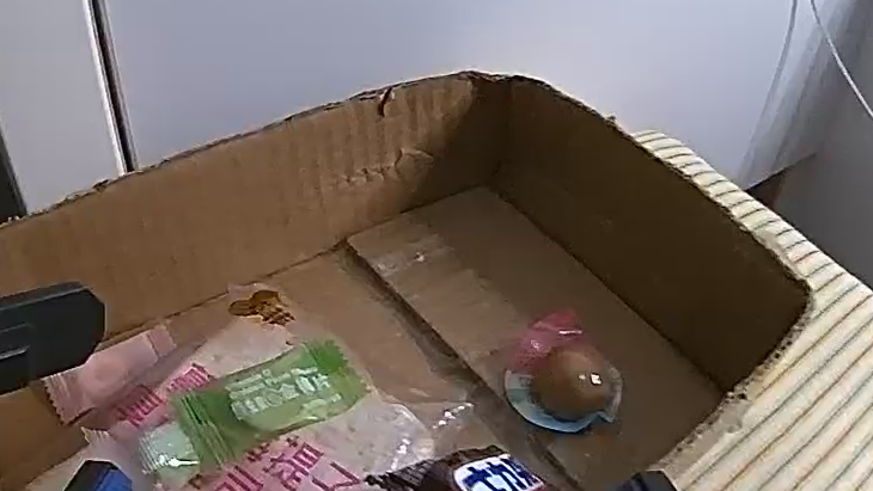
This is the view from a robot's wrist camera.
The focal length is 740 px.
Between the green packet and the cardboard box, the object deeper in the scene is the cardboard box.
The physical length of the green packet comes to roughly 0.060 m.
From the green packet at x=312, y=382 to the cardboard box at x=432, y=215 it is 0.141 m.
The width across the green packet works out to 0.020 m.
